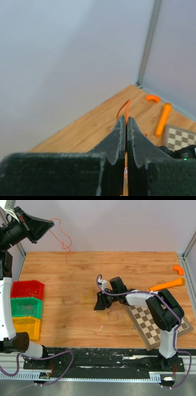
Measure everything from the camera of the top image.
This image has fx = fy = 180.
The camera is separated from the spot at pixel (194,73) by 860 mm.
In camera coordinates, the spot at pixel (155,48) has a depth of 974 mm.
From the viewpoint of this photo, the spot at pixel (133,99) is 1014 mm away.
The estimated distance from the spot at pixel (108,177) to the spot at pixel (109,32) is 756 mm.
